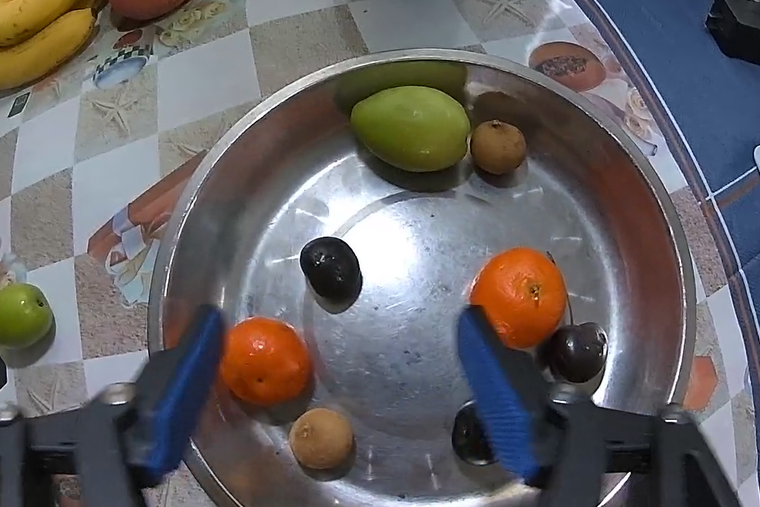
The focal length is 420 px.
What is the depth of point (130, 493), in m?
0.048
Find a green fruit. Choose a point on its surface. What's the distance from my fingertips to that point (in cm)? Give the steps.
Where the fingertips would meet: pixel (340, 318), depth ≈ 12.9 cm
Green fruit: pixel (415, 128), depth ≈ 17.5 cm
Forward = object depth - fingertip depth = 17.5 - 12.9 = 4.6 cm
Right of the fingertips ≈ 3.3 cm
Down from the fingertips ≈ -6.9 cm
Distance = sqrt(forward^2 + right^2 + down^2) = sqrt(4.6^2 + 3.3^2 + (-6.9)^2) = 8.9 cm
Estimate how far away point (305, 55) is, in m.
0.238
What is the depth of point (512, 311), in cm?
14.1
